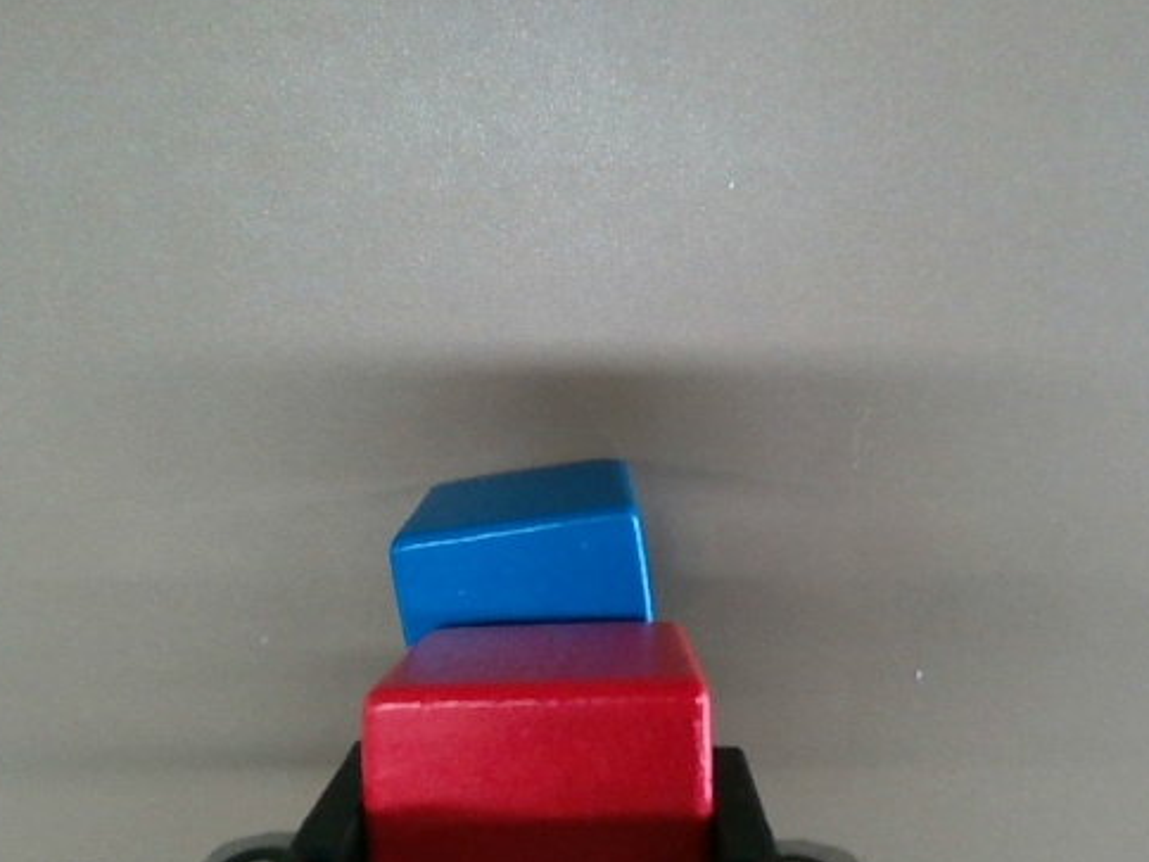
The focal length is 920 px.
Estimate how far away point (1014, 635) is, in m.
0.237
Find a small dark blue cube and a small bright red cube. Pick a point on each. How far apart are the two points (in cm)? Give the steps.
Small dark blue cube: at (521, 552), depth ~ 17.8 cm
Small bright red cube: at (537, 801), depth ~ 13.1 cm
Difference across the image ~ 3.2 cm
Depth difference = 17.8 - 13.1 = 4.7 cm
Distance = sqrt(difference across the image**2 + depth difference**2) = sqrt(3.2**2 + 4.7**2) = 5.7 cm
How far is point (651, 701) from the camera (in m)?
0.132
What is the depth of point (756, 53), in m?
0.206
